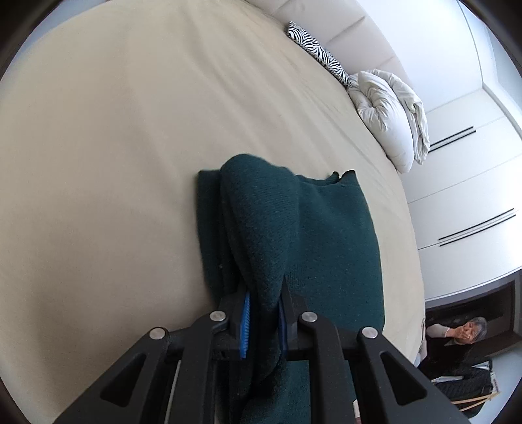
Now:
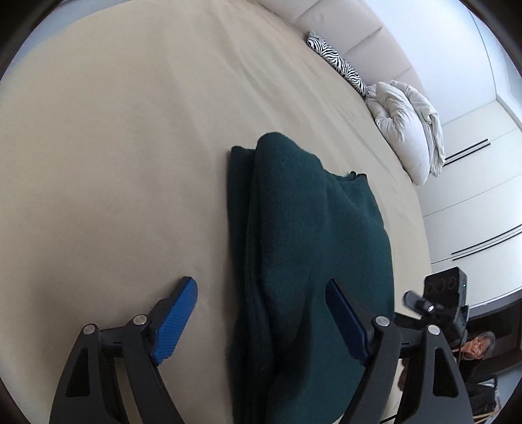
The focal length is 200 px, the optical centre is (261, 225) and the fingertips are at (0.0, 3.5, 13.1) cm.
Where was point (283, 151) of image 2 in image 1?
[252, 174]
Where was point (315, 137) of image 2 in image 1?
[293, 140]
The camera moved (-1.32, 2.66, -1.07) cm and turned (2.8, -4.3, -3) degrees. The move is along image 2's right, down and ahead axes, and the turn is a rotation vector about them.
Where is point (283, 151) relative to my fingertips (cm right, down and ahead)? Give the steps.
Match in image 1: (252, 174)
Lens distortion: too large to triangulate
Depth ≈ 13.9 cm
Right of the camera ≈ 1.6 cm
Down from the camera ≈ -5.4 cm
Offset = (right, down, depth) - fingertips = (1.6, -5.4, 13.9) - (0.0, 3.5, 13.1) = (1.6, -8.9, 0.8) cm
Would the fingertips close on that exact spot? no
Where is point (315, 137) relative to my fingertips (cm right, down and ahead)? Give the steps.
Match in image 1: (293, 140)
Lens distortion: too large to triangulate
Depth ≈ 27.2 cm
Right of the camera ≈ 8.3 cm
Down from the camera ≈ -13.2 cm
Offset = (right, down, depth) - fingertips = (8.3, -13.2, 27.2) - (0.0, 3.5, 13.1) = (8.3, -16.7, 14.1) cm
Would the fingertips close on that exact spot? no
